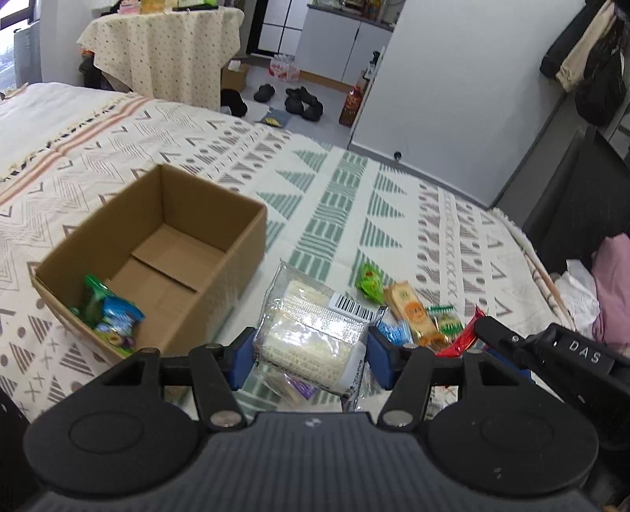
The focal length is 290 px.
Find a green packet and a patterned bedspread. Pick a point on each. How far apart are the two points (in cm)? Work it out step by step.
Green packet: at (369, 281), depth ≈ 35.3 cm
Patterned bedspread: at (335, 189), depth ≈ 50.4 cm
Offset across the image ≈ 15.4 cm
Depth offset = 50.4 − 35.3 = 15.1 cm
Distance = √(offset across the image² + depth offset²) = √(15.4² + 15.1²) = 21.6 cm
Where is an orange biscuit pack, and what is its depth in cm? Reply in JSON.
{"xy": [412, 311], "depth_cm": 33.7}
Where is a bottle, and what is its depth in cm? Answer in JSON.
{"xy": [352, 104], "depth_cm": 161.5}
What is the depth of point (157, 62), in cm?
62.5
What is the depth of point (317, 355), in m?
0.127
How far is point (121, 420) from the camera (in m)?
0.049
